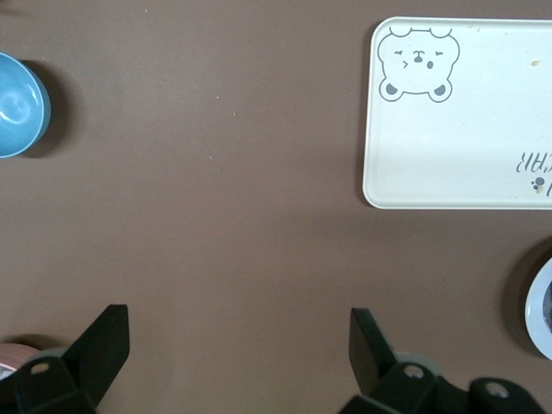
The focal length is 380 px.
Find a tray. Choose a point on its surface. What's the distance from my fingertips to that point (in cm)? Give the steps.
Where the fingertips would meet: at (240, 327), depth ~ 16.4 cm
Tray: at (469, 112), depth ~ 53.8 cm
Forward = object depth - fingertip depth = 53.8 - 16.4 = 37.4 cm
Right of the fingertips ~ 30.5 cm
Down from the fingertips ~ -16.7 cm
Distance = sqrt(forward**2 + right**2 + down**2) = sqrt(37.4**2 + 30.5**2 + (-16.7)**2) = 51.1 cm
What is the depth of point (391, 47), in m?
0.518
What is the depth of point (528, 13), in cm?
51.6
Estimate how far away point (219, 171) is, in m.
0.547
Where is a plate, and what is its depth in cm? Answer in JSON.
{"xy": [539, 309], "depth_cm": 56.8}
